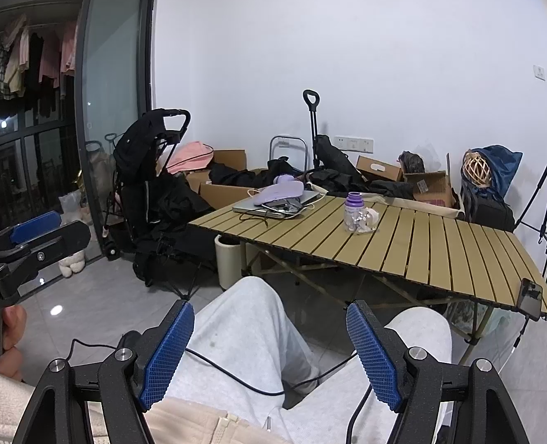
The camera sees the spot at pixel <274, 142> at a depth of 1.76 metres.
Weighing the spot at pixel <264, 67> against the spot at pixel <160, 133> for camera distance, the nearer is the spot at pixel <160, 133>.
The camera's distance to the spot at pixel <87, 142> comes out to 1.41 metres.
From the look of it, the spot at pixel <371, 359> is 0.09 metres from the camera.
